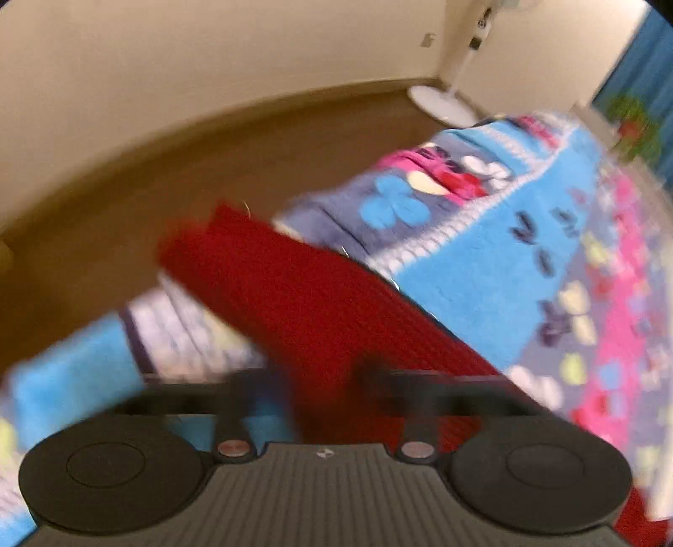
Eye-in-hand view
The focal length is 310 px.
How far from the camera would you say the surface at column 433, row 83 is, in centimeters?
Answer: Approx. 142.3 centimeters
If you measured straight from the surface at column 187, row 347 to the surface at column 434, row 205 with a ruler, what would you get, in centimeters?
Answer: Approx. 23.3 centimeters
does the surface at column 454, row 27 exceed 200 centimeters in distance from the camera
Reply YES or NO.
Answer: NO
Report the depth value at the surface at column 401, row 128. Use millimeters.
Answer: Approx. 1251 millimeters
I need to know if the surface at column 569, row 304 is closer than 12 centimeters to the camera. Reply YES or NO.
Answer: NO
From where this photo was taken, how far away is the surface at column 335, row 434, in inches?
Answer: Approx. 5.5 inches
